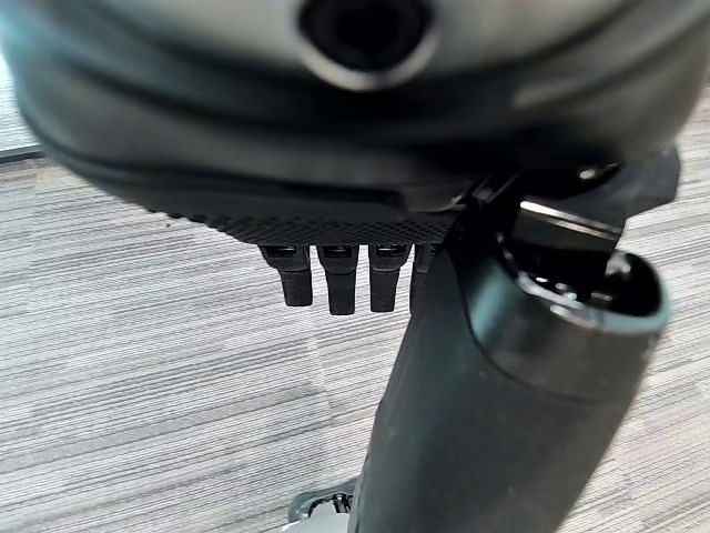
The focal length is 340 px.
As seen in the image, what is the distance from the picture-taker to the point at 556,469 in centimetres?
6.2

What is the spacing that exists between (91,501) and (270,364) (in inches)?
13.35

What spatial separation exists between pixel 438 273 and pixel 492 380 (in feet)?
0.080

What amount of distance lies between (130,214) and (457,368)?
2.714 feet

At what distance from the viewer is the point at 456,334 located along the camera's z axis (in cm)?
6.6

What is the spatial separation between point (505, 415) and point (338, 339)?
0.613 meters

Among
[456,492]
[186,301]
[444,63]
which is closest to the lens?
[444,63]

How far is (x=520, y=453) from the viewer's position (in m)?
0.062

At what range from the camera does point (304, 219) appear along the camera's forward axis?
0.072 m

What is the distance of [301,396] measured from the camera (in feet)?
2.033

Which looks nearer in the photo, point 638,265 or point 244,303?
point 638,265

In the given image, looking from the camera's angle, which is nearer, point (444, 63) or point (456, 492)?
point (444, 63)

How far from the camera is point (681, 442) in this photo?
0.695m

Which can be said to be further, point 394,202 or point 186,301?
point 186,301

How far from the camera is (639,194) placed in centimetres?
6.1

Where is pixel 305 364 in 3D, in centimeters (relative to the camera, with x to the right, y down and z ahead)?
(-12.4, 16.2, 63.9)

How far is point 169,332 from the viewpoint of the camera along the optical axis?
0.631m

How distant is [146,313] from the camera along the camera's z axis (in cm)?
63.8

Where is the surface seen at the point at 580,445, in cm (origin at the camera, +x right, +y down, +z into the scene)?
(3.7, 2.9, 6.0)

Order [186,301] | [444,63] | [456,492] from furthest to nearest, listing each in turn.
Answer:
[186,301]
[456,492]
[444,63]

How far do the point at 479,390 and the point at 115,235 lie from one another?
82.3 cm

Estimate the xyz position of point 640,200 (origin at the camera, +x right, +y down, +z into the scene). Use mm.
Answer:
(50, -15, 62)

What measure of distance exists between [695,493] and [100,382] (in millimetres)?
1161
